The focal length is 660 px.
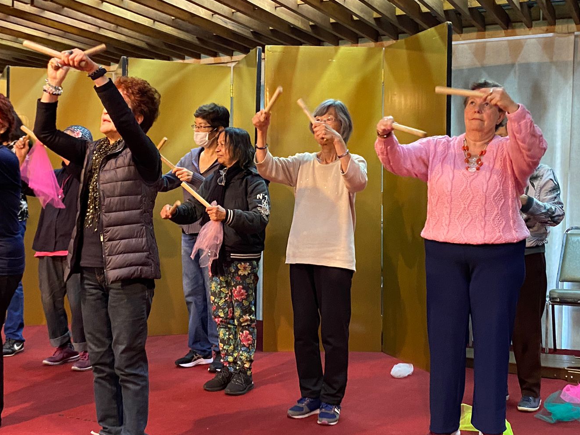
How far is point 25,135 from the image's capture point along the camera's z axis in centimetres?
352

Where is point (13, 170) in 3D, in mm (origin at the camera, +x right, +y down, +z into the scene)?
(-1298, -221, 3052)

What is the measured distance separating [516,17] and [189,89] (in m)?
2.81

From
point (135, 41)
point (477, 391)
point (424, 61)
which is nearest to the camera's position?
point (477, 391)

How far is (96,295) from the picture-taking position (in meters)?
2.64

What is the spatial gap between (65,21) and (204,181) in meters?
2.72

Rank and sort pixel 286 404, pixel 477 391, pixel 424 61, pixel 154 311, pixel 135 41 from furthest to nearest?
pixel 135 41
pixel 154 311
pixel 424 61
pixel 286 404
pixel 477 391

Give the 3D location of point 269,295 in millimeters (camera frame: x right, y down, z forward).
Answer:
(-154, 578, 4938)

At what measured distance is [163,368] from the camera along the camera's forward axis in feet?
14.3

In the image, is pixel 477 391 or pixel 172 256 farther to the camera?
pixel 172 256

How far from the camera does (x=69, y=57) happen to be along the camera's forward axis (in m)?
2.37

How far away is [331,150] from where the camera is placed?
3.48 m

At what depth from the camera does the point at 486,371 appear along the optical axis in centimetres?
291

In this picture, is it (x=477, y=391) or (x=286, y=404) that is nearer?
(x=477, y=391)

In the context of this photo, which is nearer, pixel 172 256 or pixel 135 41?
pixel 172 256

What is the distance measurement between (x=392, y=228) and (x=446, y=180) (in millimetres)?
1879

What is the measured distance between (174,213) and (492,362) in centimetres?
174

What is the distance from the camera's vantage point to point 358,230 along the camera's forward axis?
4928mm

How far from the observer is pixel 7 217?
308cm

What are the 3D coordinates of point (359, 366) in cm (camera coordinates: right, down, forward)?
(47, 102, 456)

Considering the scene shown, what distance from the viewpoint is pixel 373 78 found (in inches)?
192

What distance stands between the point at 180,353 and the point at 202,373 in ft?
1.91

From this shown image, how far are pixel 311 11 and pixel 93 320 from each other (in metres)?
3.65
